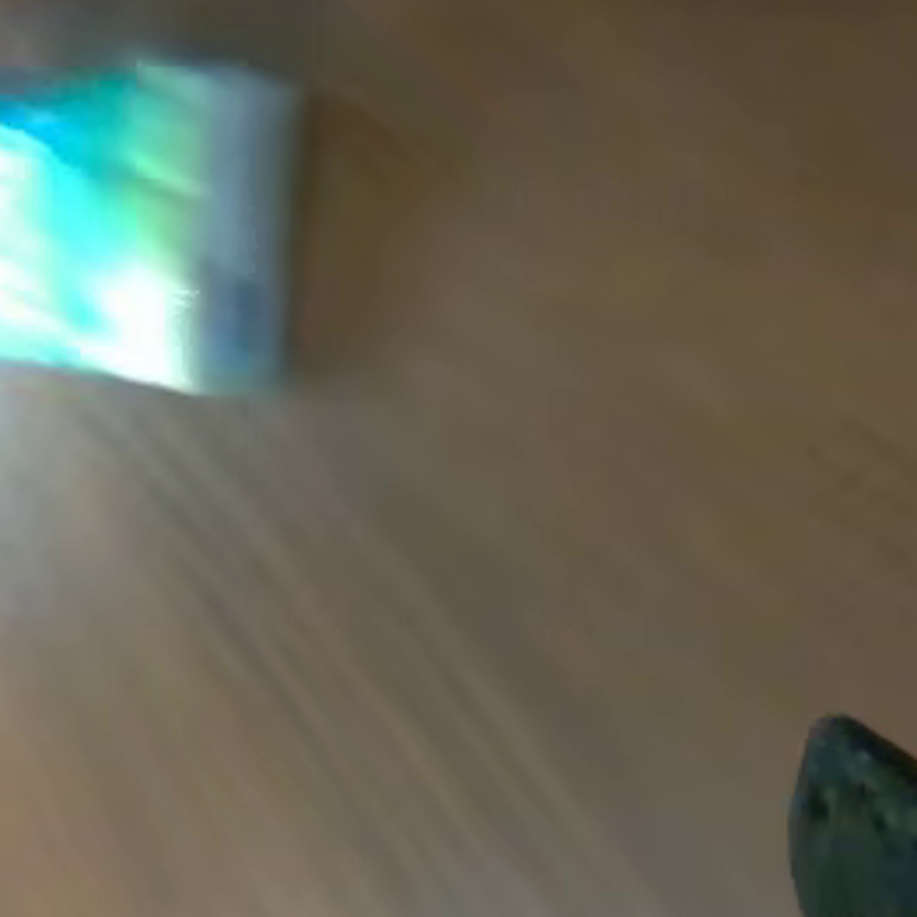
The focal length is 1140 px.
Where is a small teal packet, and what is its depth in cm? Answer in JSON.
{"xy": [75, 201], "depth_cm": 18.3}
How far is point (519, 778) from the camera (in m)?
0.178
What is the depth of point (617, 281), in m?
0.174
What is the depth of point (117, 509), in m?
0.217
